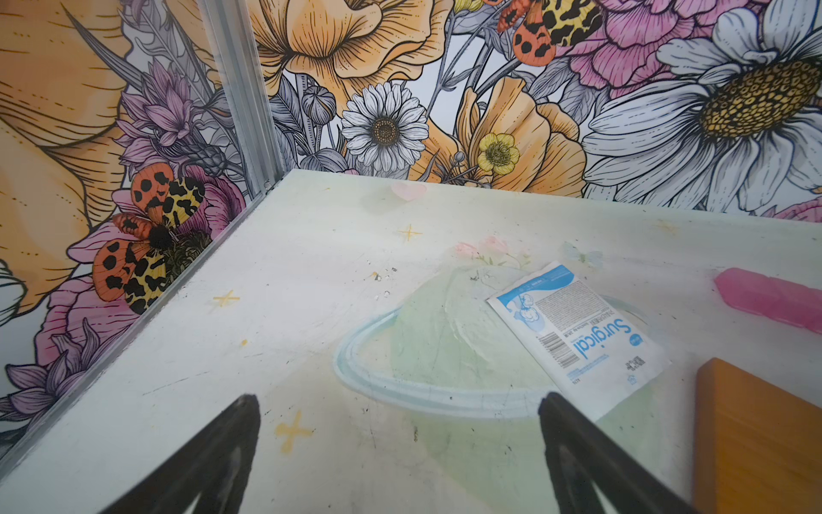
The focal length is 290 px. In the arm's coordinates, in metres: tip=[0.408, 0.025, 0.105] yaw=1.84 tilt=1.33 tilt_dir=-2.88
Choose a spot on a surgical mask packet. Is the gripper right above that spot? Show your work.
Surgical mask packet: at (578, 329)
Spot straight below the gripper: (396, 496)
Error right in the picture: about 0.151 m
Error up in the picture: about 0.104 m
Picture right, in the arm's axes = (cos(yaw), sin(yaw)) = (cos(1.84), sin(1.84)) = (-0.266, 0.964)
Picture up, in the arm's axes = (-sin(yaw), cos(yaw)) = (-0.964, -0.266)
Move = error right * picture right + error up * picture up = 0.151 * (-0.266, 0.964) + 0.104 * (-0.964, -0.266) = (-0.140, 0.118) m
Goal = tip + move = (0.408, 0.025) + (-0.140, 0.118) = (0.268, 0.143) m
Distance to move = sqrt((-0.140)^2 + 0.118^2) = 0.183 m
Lined up (within 0.02 m)? 0.183 >= 0.02, so no
